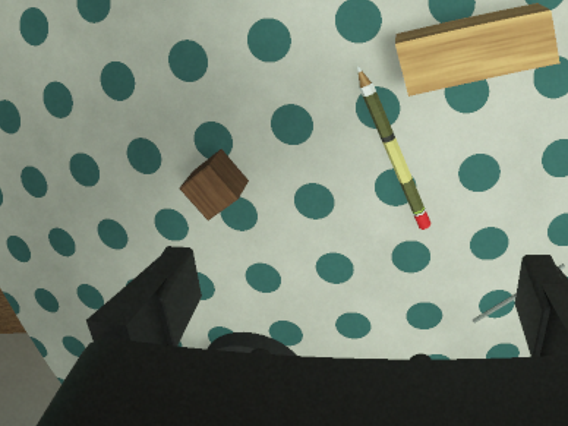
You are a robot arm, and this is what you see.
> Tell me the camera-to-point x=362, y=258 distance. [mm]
Point x=362, y=258 appears at a camera distance of 374 millimeters.
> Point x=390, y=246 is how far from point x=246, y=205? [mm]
Measured in 3D, the distance from point x=246, y=205 to point x=390, y=246 is 103 millimeters.
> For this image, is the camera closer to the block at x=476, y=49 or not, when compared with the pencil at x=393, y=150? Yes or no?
yes
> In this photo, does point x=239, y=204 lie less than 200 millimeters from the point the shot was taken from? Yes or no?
no
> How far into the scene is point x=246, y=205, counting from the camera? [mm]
Point x=246, y=205 has a depth from the camera of 372 millimeters.
